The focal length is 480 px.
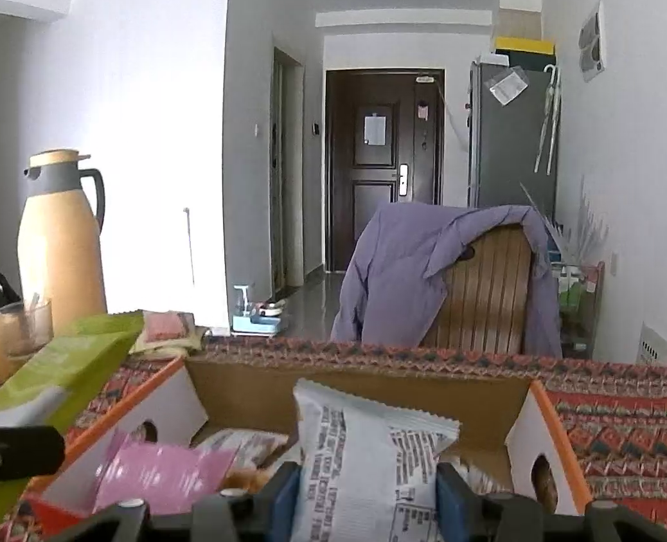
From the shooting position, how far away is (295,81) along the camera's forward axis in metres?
4.01

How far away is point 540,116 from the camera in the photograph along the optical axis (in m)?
2.73

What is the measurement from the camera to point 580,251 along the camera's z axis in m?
2.18

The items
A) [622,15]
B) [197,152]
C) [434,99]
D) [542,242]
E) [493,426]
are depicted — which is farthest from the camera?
[434,99]

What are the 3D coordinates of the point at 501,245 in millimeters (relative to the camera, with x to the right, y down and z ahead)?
(413, -72, 1139)

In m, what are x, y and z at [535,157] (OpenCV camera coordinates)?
(1.255, -0.764, 2.804)

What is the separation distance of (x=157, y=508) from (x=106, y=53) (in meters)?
3.39

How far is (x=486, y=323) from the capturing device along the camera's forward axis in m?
1.15

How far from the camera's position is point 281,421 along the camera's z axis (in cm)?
42.9

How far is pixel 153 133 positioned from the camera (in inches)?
110.92

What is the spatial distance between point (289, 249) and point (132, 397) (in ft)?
12.51

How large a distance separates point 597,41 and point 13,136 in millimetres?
3897

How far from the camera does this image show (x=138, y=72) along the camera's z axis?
2767mm

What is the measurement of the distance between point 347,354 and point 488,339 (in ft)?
2.07

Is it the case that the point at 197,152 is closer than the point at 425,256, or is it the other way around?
the point at 425,256

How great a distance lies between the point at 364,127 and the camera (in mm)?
4715

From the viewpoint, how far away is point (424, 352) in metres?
0.64

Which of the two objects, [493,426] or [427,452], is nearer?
[427,452]

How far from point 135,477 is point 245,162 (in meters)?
3.02

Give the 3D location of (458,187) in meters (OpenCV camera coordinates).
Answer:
(1.211, -0.853, 4.587)

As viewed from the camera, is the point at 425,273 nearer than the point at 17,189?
Yes

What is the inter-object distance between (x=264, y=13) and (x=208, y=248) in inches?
70.82

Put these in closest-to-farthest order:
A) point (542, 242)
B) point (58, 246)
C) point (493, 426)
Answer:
point (493, 426) < point (58, 246) < point (542, 242)
